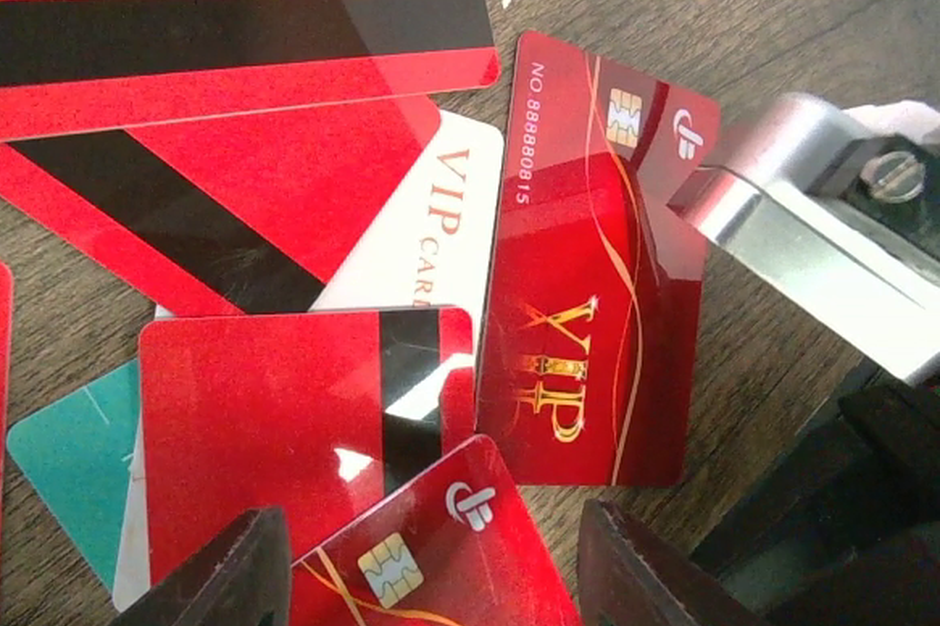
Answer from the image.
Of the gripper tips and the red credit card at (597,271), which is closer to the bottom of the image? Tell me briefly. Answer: The gripper tips are nearer the bottom of the image than the red credit card at (597,271).
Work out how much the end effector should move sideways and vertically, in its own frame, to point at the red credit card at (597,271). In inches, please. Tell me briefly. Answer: Move the gripper 1.3 in right and 1.0 in up.
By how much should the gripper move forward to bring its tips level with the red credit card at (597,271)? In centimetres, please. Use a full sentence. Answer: The gripper's remaining advance to be level with the red credit card at (597,271) is 4.7 cm.
